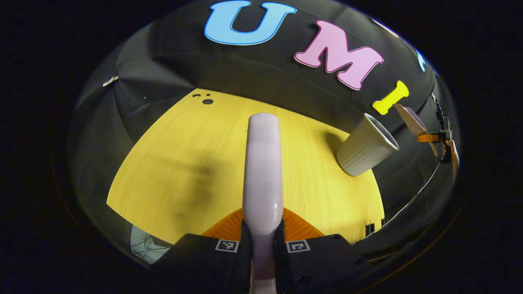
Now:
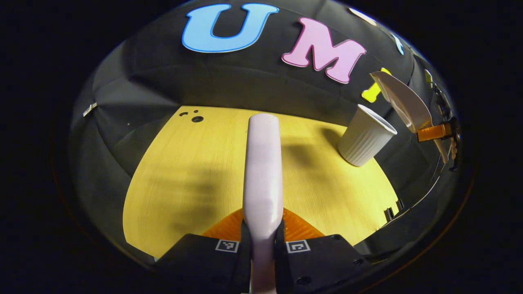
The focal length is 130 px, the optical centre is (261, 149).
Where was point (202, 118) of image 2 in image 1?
[212, 101]
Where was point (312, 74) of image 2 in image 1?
[323, 76]
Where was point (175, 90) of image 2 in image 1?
[193, 74]
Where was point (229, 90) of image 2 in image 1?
[242, 80]
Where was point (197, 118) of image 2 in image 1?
[208, 101]
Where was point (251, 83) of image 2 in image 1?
[263, 76]
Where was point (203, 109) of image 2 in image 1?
[215, 94]
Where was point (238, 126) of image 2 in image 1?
[243, 113]
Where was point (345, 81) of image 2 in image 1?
[357, 87]
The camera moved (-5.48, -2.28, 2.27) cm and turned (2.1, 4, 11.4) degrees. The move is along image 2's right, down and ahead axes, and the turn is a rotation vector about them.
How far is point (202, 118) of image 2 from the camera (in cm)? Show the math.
Same point in image 1: (212, 101)
Lens distortion: too large to triangulate
Estimated depth ≈ 50.4 cm
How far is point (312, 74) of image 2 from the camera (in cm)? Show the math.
Same point in image 1: (323, 76)
Lens distortion: too large to triangulate
Estimated depth ≈ 43.0 cm
